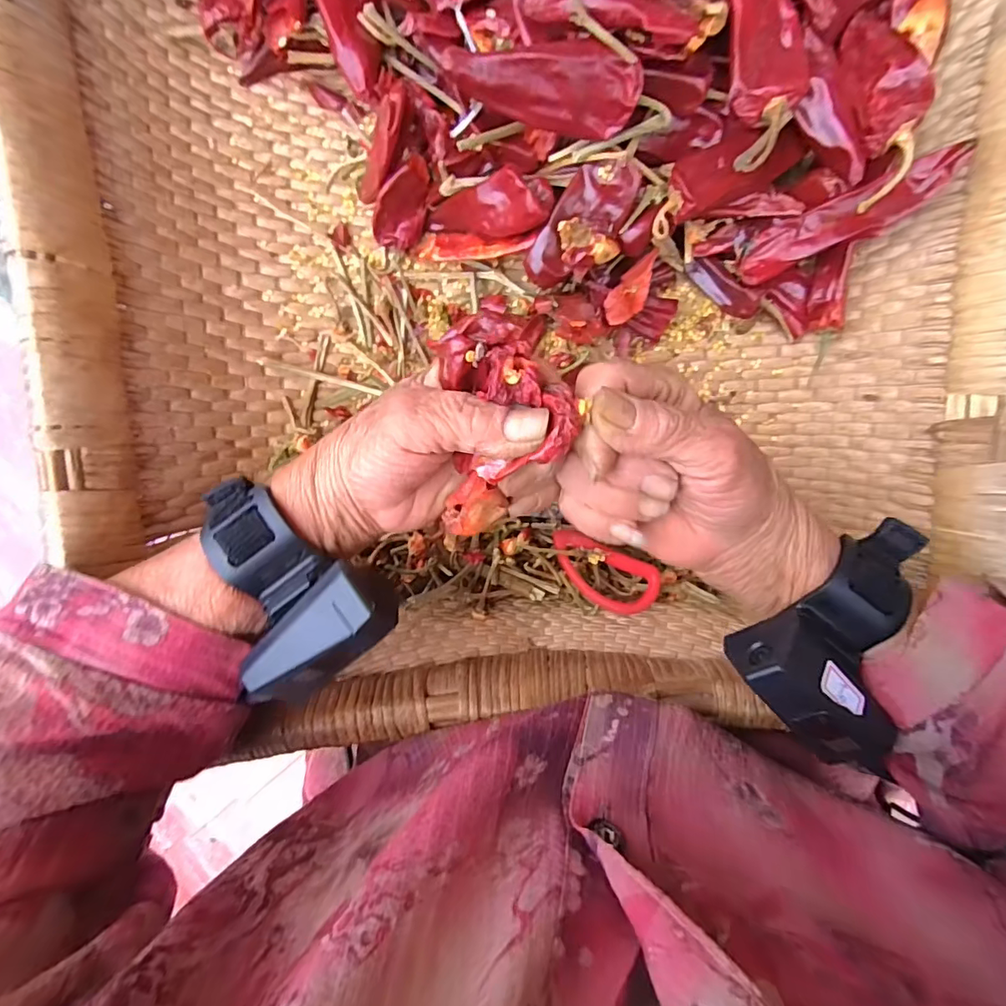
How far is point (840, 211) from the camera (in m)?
0.26
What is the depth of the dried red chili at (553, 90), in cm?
23.8
